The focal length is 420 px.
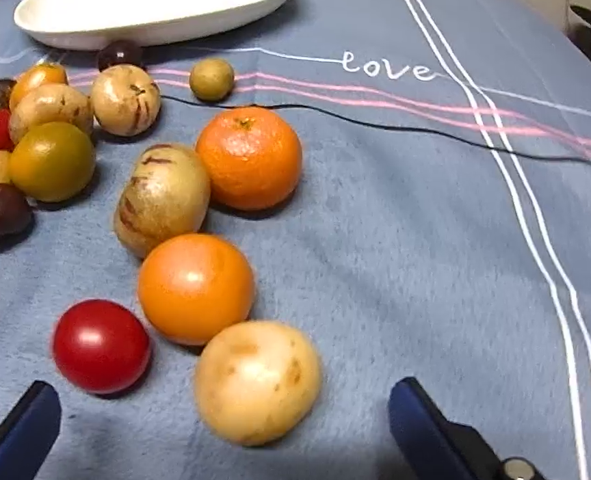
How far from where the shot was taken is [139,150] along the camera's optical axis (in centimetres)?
20.8

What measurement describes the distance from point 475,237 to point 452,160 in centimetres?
5.4

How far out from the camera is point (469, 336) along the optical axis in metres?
0.153

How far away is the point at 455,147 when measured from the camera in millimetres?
225

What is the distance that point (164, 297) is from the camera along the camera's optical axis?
125 millimetres

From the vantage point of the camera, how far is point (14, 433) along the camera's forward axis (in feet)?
0.235

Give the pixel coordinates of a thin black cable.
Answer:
[436, 132]

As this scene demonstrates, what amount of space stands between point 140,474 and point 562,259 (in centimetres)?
20.8

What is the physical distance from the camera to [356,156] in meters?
0.211

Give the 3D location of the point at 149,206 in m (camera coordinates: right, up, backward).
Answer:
(-0.050, 0.012, -0.138)

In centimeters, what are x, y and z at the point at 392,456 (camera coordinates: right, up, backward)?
(3.4, -7.0, -12.3)

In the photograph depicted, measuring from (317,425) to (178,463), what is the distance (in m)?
0.047

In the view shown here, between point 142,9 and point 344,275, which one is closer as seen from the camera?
point 344,275

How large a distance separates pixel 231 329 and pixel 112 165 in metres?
0.130

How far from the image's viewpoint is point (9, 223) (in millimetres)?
155

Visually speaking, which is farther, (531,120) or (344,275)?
(531,120)

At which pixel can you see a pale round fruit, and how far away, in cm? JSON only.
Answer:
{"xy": [257, 392], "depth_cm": 10.5}

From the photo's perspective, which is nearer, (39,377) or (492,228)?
(39,377)

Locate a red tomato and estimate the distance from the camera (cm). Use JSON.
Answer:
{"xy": [102, 345], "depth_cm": 11.6}

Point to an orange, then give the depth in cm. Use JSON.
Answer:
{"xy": [195, 289], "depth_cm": 12.4}

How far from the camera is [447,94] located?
10.13 inches
